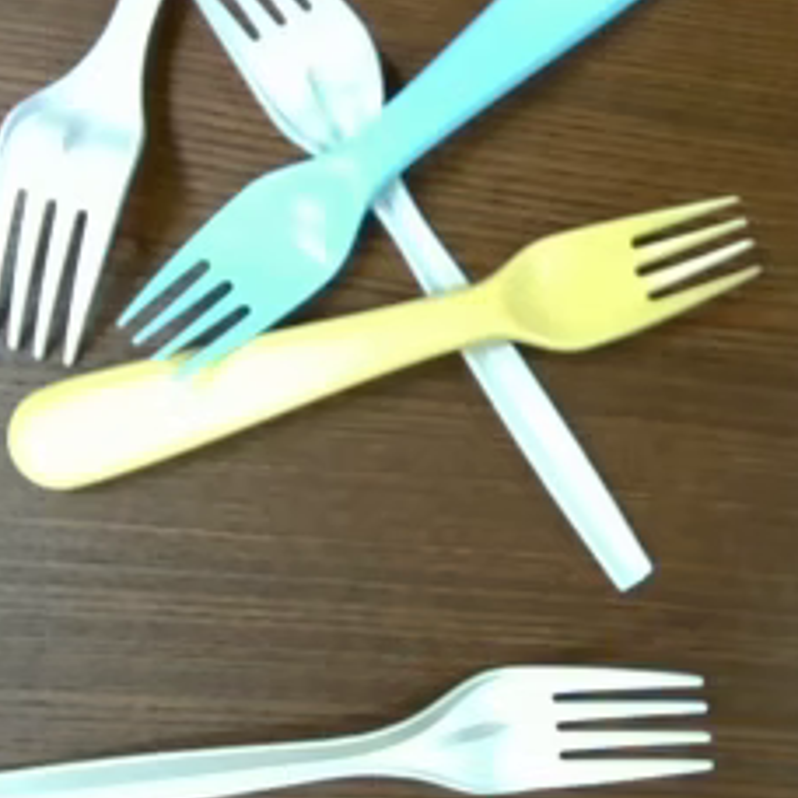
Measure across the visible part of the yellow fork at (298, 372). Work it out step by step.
True size ≈ 16.4 cm
Opposite edges: (12, 458), (747, 240)
Size in the image = √((747 - 12)² + (458 - 240)²) = 767 px
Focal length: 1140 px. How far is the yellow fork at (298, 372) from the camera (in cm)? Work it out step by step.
Depth = focal length × true size / size in the image = 1140 × 16.4 / 767 = 24.4 cm
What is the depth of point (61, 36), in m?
0.24
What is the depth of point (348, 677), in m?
0.24
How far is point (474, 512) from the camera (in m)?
0.25
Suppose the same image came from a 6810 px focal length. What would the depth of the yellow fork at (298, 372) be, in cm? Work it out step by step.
Depth = focal length × true size / size in the image = 6810 × 16.4 / 767 = 145.6 cm
